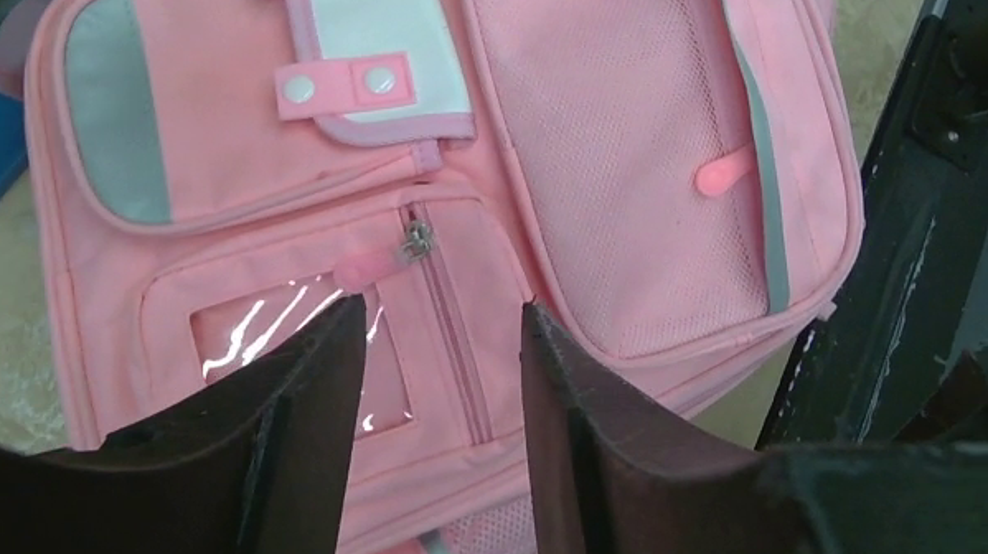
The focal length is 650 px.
Distance the end effector must still advance to draw level with the grey zip strip at [776, 262]?

About 80mm along the axis.

Tell me the sideways offset of the grey zip strip at [776, 262] relative to the end effector.

133mm right, approximately.

